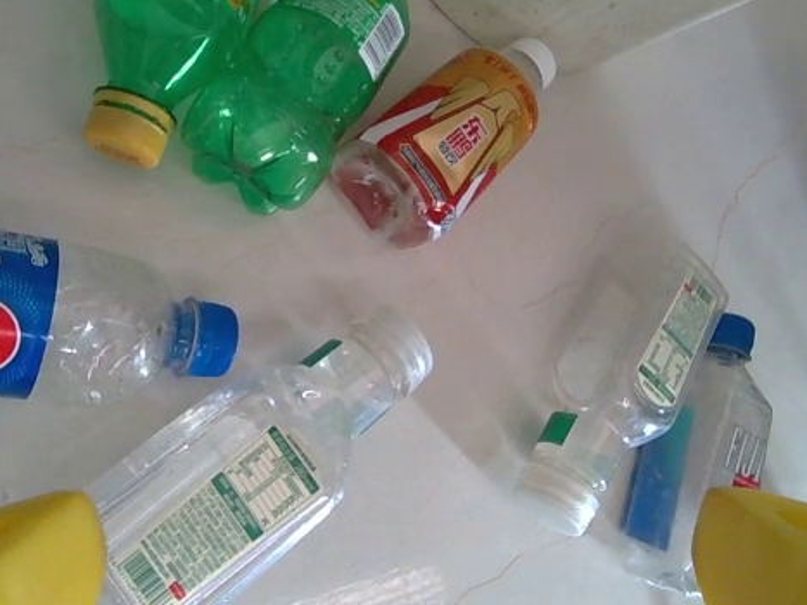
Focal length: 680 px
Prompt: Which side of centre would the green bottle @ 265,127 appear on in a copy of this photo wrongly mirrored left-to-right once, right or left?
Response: right

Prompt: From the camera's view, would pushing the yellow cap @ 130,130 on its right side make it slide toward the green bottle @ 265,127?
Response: no

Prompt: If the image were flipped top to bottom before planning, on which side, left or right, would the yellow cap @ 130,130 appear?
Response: left

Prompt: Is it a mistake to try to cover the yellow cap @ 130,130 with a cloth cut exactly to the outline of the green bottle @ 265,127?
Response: no

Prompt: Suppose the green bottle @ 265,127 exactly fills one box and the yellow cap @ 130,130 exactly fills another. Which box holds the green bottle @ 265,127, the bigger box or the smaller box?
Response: the bigger box

